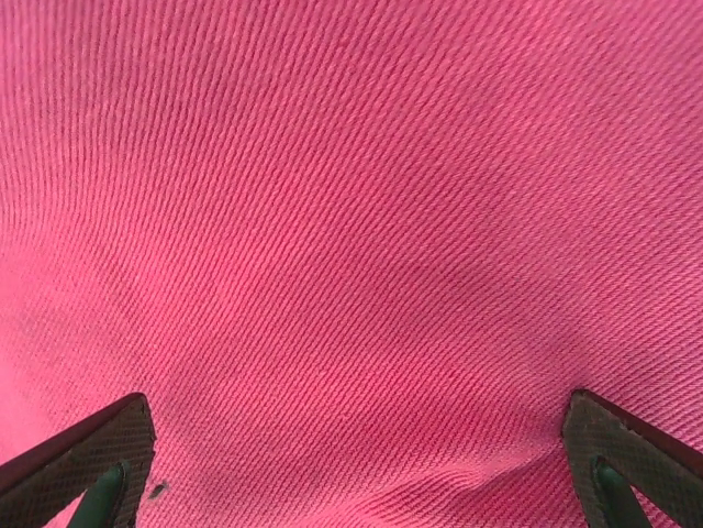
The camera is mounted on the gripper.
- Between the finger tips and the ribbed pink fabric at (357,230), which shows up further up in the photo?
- the ribbed pink fabric at (357,230)
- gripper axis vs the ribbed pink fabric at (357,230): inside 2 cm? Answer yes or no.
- no
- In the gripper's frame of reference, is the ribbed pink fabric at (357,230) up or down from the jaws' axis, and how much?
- up 3.8 cm
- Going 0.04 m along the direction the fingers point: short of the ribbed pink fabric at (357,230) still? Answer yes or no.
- no
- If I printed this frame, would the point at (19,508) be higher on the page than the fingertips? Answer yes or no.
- no
